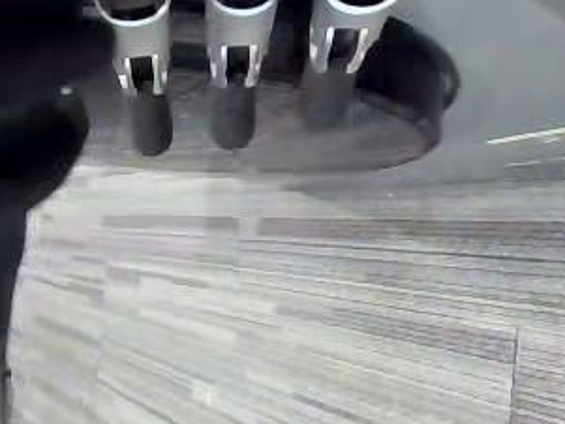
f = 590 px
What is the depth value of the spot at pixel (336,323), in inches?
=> roughly 30.4 in
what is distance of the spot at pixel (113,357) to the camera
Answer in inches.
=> roughly 44.7 in
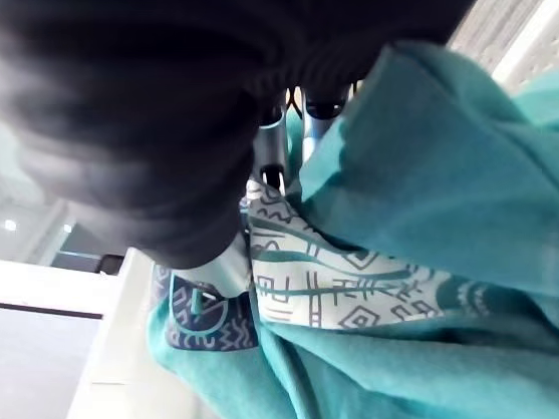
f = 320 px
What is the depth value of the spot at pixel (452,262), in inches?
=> roughly 3.4 in
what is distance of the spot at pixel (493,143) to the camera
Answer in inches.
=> roughly 3.1 in
